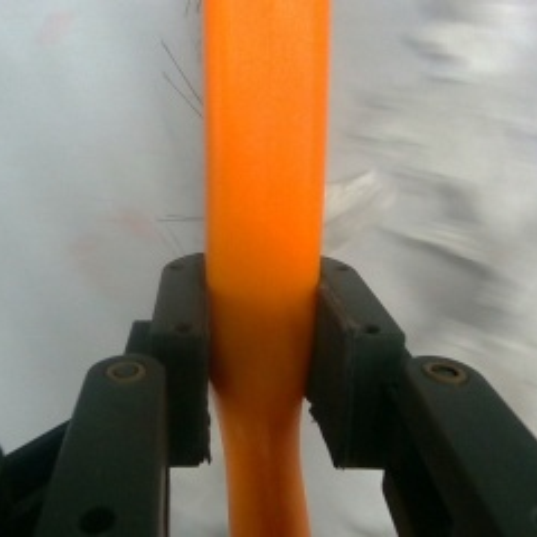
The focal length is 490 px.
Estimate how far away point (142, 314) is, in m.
0.165
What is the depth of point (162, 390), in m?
0.068
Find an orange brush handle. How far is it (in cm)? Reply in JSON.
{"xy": [267, 34], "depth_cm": 7.9}
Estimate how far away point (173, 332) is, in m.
0.077
